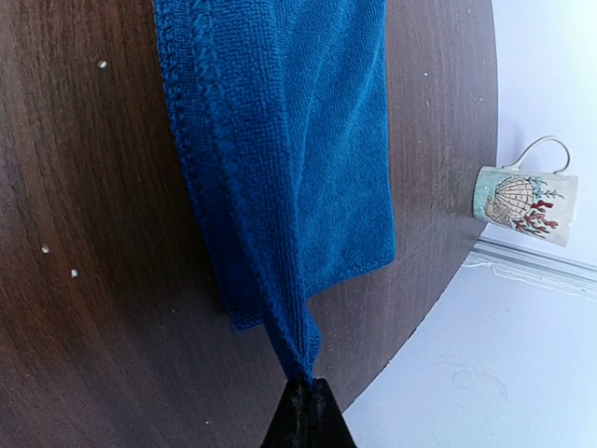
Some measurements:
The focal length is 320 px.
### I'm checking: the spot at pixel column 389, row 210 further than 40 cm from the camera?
No

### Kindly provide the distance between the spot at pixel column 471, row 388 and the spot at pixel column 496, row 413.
4.5 cm

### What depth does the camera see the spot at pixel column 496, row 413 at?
25.4 cm

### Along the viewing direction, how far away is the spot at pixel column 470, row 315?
39.9 cm

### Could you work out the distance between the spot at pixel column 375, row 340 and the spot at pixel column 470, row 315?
24.6 cm

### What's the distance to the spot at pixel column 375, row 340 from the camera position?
23.8 cm

